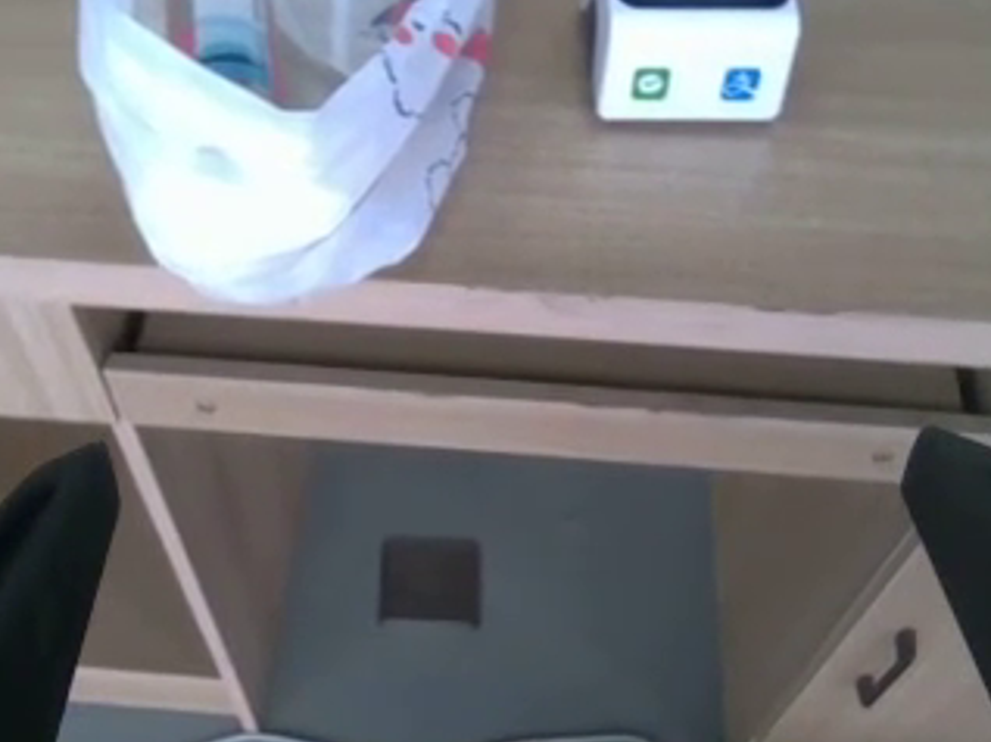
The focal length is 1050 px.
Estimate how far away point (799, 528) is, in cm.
91.7
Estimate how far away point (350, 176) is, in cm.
41.8
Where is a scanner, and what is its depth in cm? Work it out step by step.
Pixel: (699, 17)
Edges: (590, 29), (799, 29)
Size in the image = 799 - 590 = 209 px
Actual size ~ 10.0 cm
Depth = focal length * actual size / size in the image = 1050 * 10.0 / 209 = 50.2 cm
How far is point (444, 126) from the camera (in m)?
0.472
